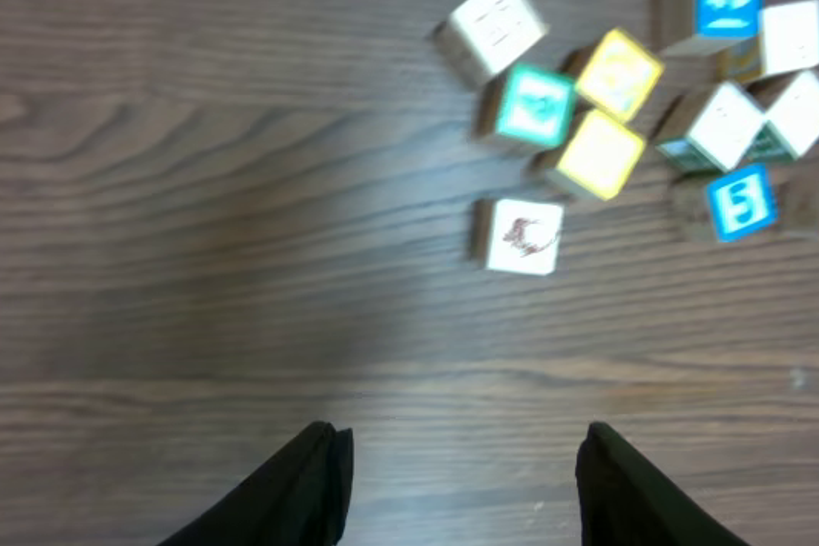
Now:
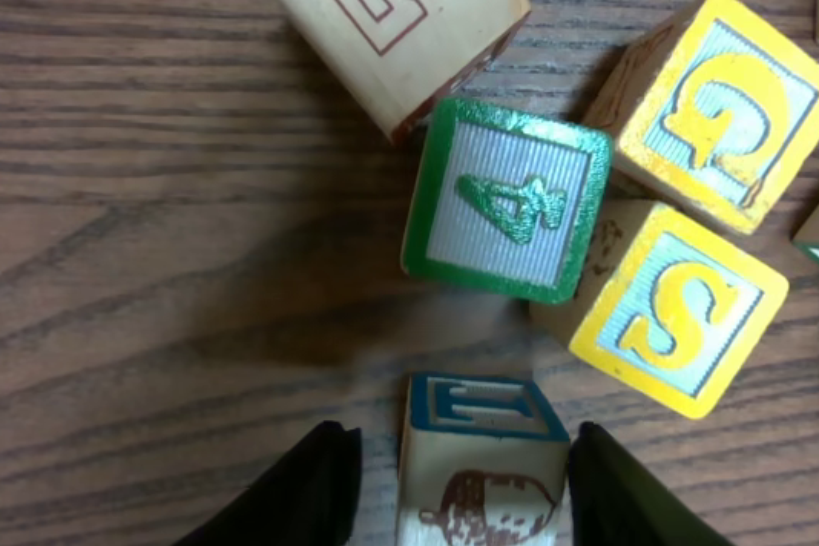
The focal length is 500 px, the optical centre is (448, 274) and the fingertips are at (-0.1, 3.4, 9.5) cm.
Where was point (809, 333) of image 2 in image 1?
[661, 188]
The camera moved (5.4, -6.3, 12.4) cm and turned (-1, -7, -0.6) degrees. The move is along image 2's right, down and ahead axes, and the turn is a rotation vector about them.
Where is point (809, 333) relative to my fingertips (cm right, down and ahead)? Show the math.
Match in image 1: (661, 188)
Lens distortion: small
With the camera's turn undone = (661, 188) rotated by (1, 7, 0.6) degrees = (739, 176)
Parallax in y = 176 - 333 = -157 px
Pixels from centre = 176 - 274 = -98 px
Depth = (focal length * move down - pixels from centre * move ahead) / parallax = (500 * (-6.3) - (-98) * 12.4) / (-157) = (-3150 - (-1215.2)) / (-157) = -1934.8 / (-157) = 12.3 cm
Right of the camera = (x - centre x) * depth / focal length = (809 - 448) * 12.3 / 500 = 8.9 cm
Down from the camera = (y - centre y) * depth / focal length = (333 - 274) * 12.3 / 500 = 1.5 cm
Offset = (right, down, depth) - fingertips = (8.9, 1.5, 12.3) - (-0.1, 3.4, 9.5) = (9.0, -1.9, 2.8) cm
Is that point where the fingertips would close? no
